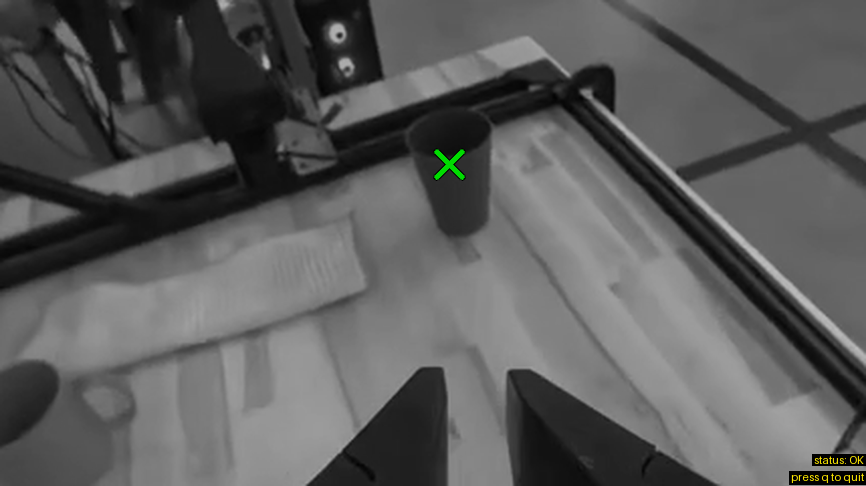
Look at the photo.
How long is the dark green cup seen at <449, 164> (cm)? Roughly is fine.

12 cm

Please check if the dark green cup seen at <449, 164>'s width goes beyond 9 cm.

no

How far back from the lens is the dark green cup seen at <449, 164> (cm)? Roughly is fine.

60 cm

